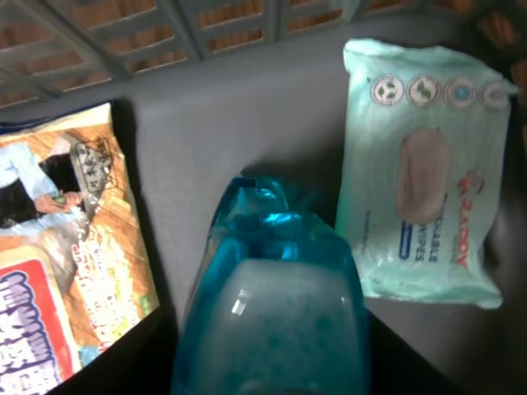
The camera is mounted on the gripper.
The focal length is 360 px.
- the bag at <428, 104> how wide
Answer in cm.
= 6.9
- real length of the bag at <428, 104> in cm?
= 11.8
- Tell which is farther away: the bottle at <275, 336> or the bag at <428, 104>.
= bag
